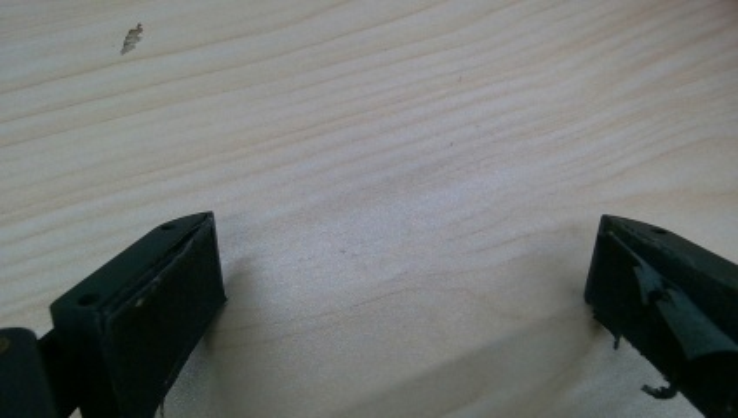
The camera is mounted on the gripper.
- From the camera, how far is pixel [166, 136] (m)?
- The depth is 0.124 m.
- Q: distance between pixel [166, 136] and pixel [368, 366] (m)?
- I'd say 0.097 m.
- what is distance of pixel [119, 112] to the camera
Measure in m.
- Maybe 0.128 m.
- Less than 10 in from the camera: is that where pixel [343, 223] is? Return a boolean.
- true
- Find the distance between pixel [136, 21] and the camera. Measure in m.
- It's about 0.147 m away.
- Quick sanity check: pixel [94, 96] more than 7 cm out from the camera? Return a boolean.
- true
